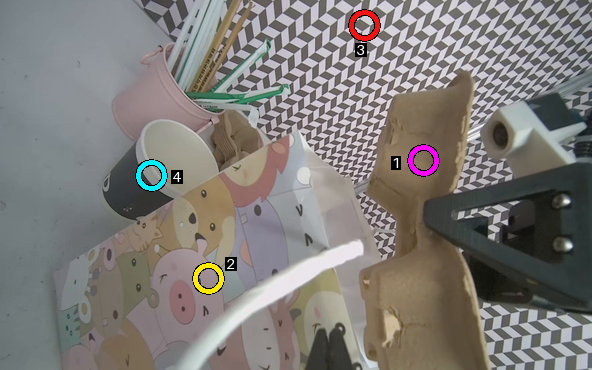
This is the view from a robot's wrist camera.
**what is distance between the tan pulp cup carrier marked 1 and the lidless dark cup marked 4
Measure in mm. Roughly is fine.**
251

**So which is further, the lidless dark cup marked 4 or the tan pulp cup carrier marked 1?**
lidless dark cup

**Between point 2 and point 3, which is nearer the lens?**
point 2

